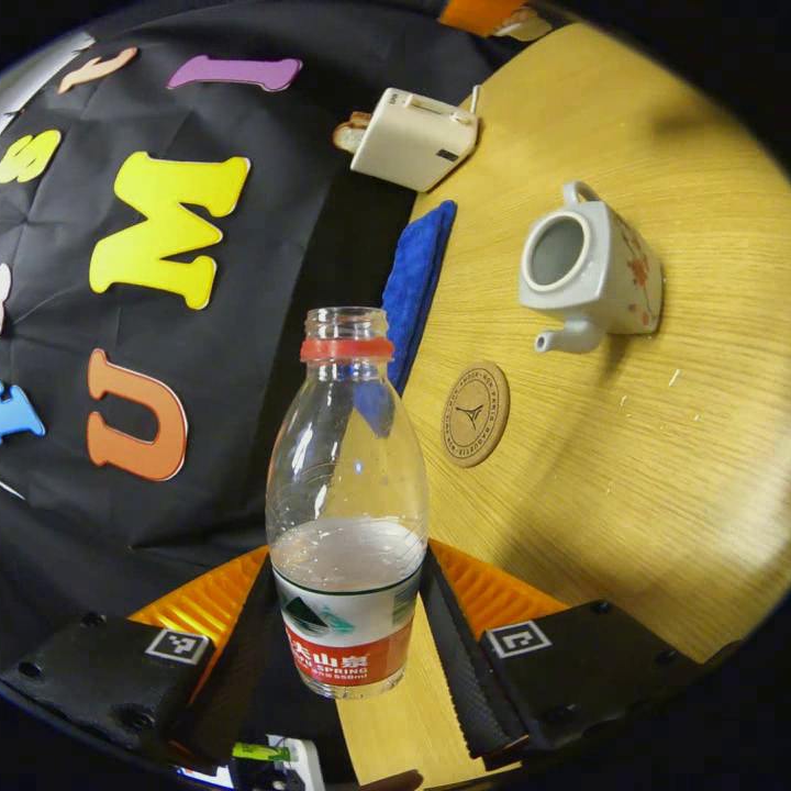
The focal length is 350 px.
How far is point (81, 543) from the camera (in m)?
0.632
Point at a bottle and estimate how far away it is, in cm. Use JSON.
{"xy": [345, 485], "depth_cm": 9.5}
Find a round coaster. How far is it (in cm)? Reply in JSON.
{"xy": [477, 402], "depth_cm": 26.3}
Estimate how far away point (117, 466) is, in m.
0.647
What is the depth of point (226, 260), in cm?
53.1
